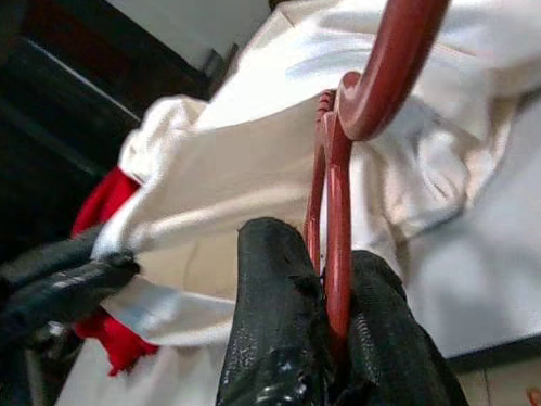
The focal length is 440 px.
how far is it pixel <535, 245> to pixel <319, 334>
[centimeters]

15.3 cm

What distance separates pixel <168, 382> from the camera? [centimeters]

41.4 cm

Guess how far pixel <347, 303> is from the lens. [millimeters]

68 mm

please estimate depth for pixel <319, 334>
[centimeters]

6.2 cm

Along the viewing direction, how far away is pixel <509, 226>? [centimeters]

19.0 cm

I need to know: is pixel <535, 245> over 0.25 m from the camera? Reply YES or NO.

NO

